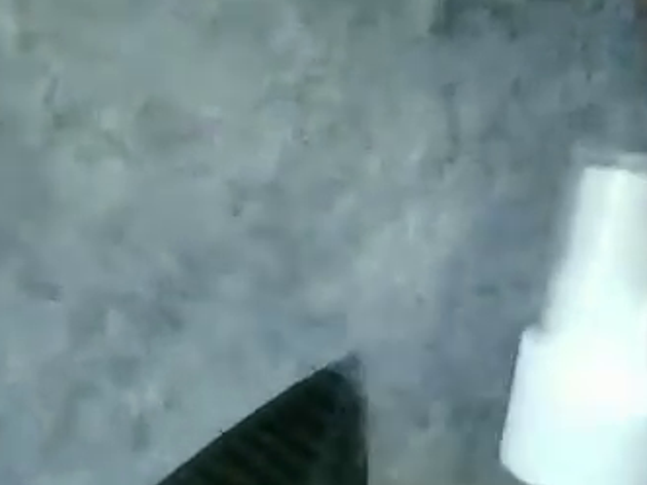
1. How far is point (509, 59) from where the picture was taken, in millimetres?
112 mm
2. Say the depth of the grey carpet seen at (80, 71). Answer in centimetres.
12.4 cm
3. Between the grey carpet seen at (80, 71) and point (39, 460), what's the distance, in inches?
2.3 in
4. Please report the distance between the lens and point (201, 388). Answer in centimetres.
13.0 cm
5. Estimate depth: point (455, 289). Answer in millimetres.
119 mm
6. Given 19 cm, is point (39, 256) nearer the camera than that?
yes
